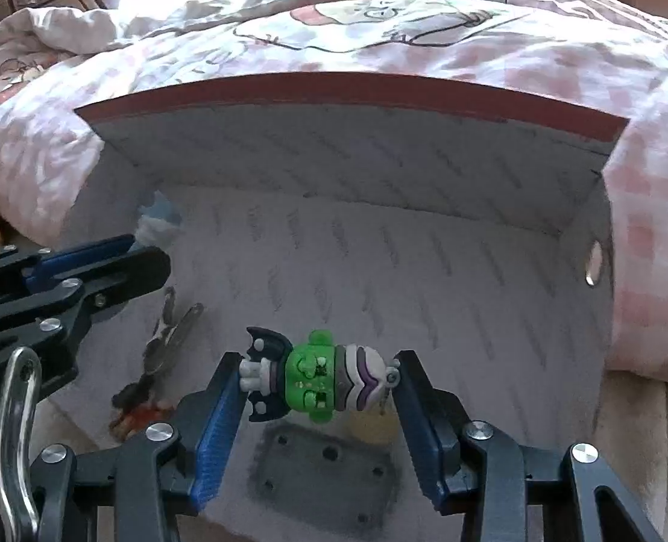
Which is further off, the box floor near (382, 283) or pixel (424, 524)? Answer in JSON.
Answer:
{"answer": "box floor near (382, 283)"}
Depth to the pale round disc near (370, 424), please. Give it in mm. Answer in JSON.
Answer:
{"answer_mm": 146}
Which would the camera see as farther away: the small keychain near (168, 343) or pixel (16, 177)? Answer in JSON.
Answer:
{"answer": "pixel (16, 177)"}
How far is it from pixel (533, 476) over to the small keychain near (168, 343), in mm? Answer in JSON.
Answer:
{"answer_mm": 183}
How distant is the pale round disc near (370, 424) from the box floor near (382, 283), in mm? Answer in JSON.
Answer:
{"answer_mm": 68}
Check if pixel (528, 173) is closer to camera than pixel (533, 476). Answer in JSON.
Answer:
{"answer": false}
